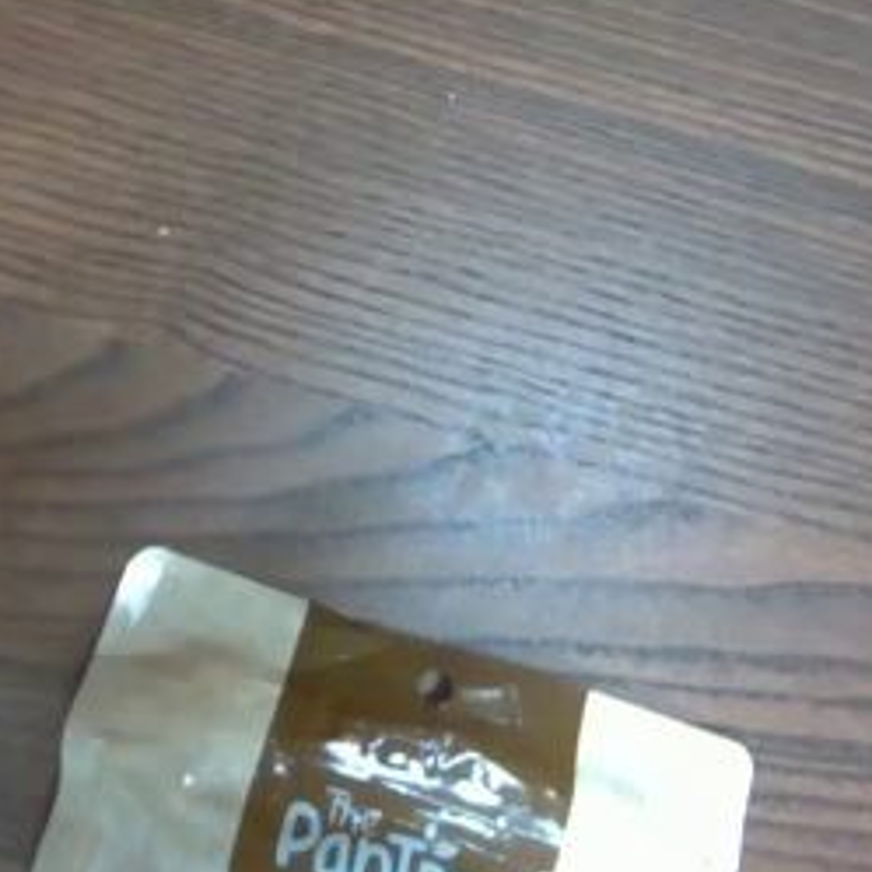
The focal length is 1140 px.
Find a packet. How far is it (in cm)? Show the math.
Pixel: (341, 775)
Opposite edges: (64, 742), (726, 742)
Apparent span = 726 - 64 = 662 px
True span ~ 15.5 cm
Distance = focal length * true span / apparent span = 1140 * 15.5 / 662 = 26.7 cm
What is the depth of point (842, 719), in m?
0.274
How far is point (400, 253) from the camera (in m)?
0.286
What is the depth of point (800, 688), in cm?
27.5
